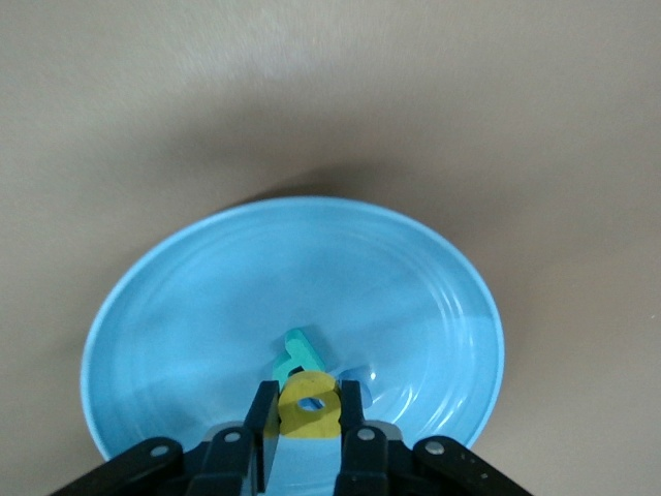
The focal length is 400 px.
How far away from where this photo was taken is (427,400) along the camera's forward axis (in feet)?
0.725

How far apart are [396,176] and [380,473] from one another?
0.128 meters

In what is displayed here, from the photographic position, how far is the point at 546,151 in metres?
0.192

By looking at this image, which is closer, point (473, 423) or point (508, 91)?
point (508, 91)

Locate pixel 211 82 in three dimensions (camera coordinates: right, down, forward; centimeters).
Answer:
(-4.9, -6.9, 16.0)

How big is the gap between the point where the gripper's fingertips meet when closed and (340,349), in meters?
0.046

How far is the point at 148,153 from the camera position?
166 mm

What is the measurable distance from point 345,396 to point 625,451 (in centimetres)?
25.7

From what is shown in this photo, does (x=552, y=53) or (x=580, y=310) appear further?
(x=580, y=310)

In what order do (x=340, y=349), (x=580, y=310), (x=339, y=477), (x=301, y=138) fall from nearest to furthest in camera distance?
(x=339, y=477)
(x=301, y=138)
(x=340, y=349)
(x=580, y=310)

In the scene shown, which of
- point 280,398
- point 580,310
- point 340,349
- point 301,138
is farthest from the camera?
point 580,310

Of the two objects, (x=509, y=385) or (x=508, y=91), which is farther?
(x=509, y=385)

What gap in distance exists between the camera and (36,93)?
153 mm

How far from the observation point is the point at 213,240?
0.553 feet

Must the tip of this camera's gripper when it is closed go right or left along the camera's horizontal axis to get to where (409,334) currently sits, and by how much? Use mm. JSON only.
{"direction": "right", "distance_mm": 50}

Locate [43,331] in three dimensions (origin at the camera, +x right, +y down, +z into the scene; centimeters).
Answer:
(-13.7, 3.7, 18.7)

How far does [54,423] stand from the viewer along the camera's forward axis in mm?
205

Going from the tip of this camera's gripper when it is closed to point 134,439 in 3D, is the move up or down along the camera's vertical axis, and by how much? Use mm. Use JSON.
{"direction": "down", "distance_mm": 29}

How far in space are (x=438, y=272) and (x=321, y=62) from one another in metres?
0.104

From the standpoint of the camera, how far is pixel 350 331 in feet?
0.666

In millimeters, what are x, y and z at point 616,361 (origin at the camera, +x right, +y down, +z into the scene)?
(177, 68, 248)

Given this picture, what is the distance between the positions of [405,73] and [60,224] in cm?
16.2

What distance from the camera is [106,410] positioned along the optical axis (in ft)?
0.597

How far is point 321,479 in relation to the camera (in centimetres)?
23.0

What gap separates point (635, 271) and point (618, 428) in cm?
12.0

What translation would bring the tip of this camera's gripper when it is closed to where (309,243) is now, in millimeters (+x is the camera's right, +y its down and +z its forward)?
(-1, -66, 14)
